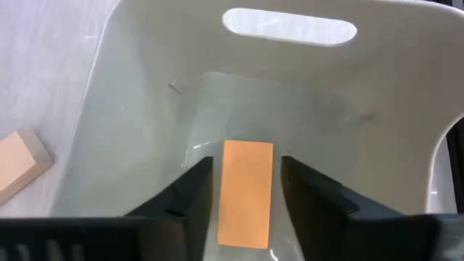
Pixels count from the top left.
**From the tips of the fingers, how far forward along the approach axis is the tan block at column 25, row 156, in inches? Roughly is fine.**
2in.

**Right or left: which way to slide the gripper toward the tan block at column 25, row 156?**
Left.

